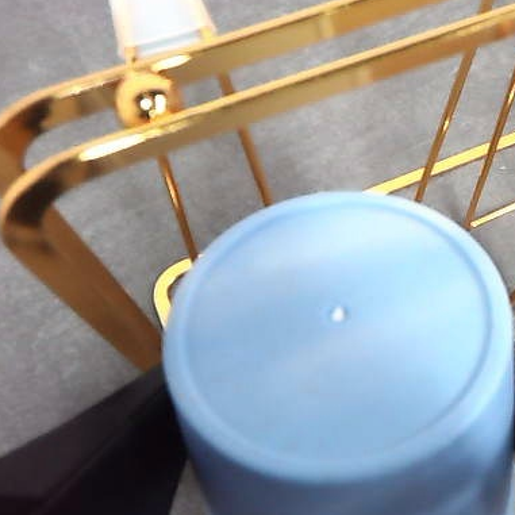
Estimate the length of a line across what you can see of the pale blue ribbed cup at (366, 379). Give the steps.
Actual size ≈ 5.1 cm
Opposite edges: (168, 381), (513, 379)
Apparent size = √((513 − 168)² + (381 − 379)²) = 345 px
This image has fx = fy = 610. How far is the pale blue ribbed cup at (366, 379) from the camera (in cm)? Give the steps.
Depth = focal length × actual size ÷ apparent size = 610 × 5.1 ÷ 345 = 9.0 cm
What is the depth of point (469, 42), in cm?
9.3
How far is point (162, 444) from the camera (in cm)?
10.9
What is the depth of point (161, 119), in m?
0.088
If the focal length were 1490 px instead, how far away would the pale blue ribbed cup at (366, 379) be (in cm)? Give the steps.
Depth = focal length × actual size ÷ apparent size = 1490 × 5.1 ÷ 345 = 22.0 cm
